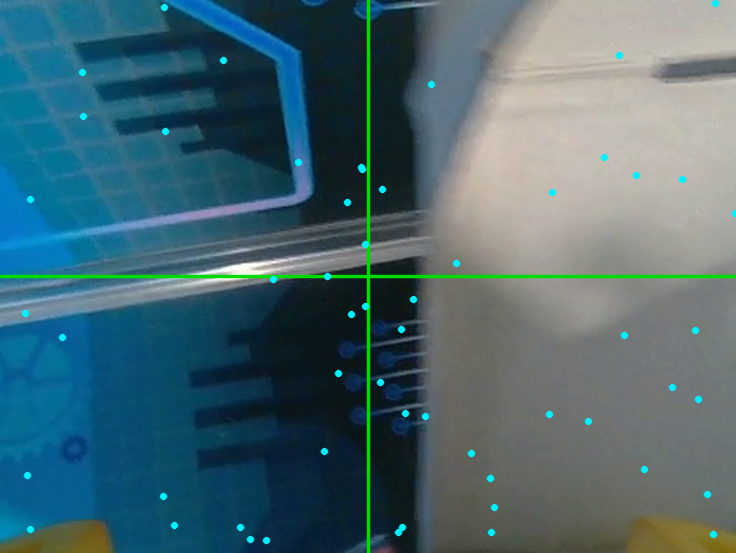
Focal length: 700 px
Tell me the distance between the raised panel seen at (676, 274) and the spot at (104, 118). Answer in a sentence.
The Euclidean distance from the raised panel seen at (676, 274) to the spot at (104, 118) measures 49.8 centimeters.
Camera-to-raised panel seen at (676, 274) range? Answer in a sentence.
In this image, the depth of the raised panel seen at (676, 274) is roughly 17.8 centimeters.
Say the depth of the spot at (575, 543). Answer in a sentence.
The spot at (575, 543) is at a depth of 23.9 centimeters.
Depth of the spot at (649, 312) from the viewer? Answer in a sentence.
The distance from the camera to the spot at (649, 312) is 18.3 centimeters.
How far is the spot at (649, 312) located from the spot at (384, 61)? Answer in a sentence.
The spot at (649, 312) and the spot at (384, 61) sit about 42.0 centimeters from each other.
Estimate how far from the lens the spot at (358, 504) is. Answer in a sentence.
The camera's distance to the spot at (358, 504) comes out to 68.8 centimeters.
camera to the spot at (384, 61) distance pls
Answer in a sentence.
The range from the camera to the spot at (384, 61) is 55.8 centimeters.
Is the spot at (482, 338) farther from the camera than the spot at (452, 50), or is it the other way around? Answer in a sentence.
Of the spot at (482, 338) and the spot at (452, 50), the one with the larger depth is the spot at (482, 338).
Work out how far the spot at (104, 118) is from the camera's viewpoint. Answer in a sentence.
The distance from the camera to the spot at (104, 118) is 56.1 centimeters.
